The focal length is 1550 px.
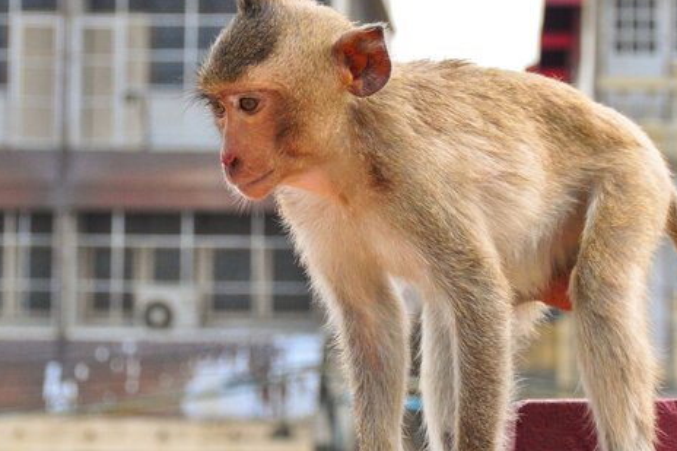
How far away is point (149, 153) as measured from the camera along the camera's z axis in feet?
67.4

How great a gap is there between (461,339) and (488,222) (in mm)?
374

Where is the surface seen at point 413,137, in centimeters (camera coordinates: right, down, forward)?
(18, -22, 380)

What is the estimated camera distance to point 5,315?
21.2 m

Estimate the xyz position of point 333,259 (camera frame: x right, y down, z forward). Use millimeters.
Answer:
(-13, 87, 4000)

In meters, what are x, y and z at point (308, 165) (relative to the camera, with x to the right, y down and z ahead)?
(-0.07, -0.14, 3.70)

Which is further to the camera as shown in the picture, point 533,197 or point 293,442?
point 293,442

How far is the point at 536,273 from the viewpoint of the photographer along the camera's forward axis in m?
4.18

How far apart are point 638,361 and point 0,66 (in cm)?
1855

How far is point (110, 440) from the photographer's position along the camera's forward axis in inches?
778

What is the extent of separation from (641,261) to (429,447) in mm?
856

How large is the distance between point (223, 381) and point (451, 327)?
1611 centimetres

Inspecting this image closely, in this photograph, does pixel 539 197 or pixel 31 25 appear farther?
pixel 31 25

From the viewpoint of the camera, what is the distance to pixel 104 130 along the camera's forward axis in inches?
830

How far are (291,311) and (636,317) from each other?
1687 cm

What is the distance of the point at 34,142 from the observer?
2097 cm

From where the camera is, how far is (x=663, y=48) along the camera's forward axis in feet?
62.7

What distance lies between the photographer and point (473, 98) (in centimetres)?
408

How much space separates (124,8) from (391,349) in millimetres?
17448

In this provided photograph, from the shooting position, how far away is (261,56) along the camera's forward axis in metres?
3.62

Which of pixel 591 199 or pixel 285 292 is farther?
pixel 285 292
